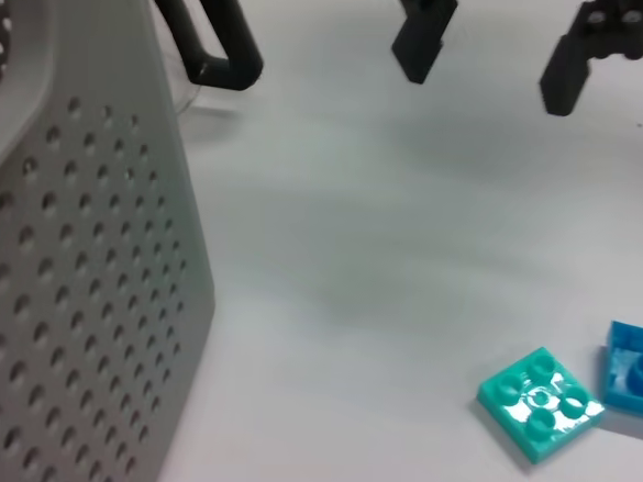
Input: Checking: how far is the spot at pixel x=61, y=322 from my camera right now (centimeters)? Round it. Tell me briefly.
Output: The depth of the spot at pixel x=61, y=322 is 16 centimeters.
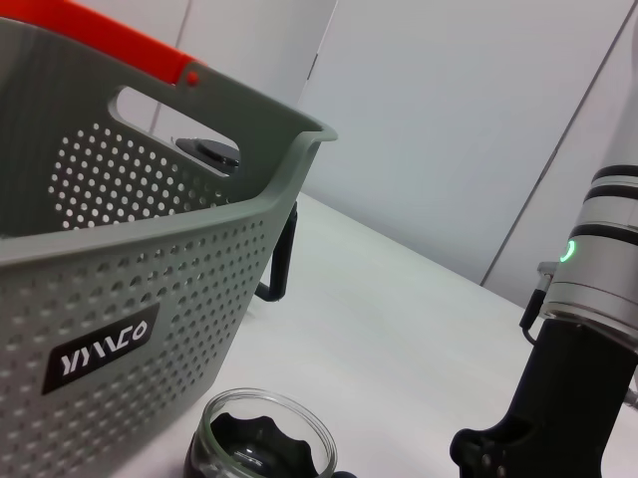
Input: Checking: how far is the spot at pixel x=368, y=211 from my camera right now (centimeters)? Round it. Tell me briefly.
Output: The depth of the spot at pixel x=368, y=211 is 101 centimeters.
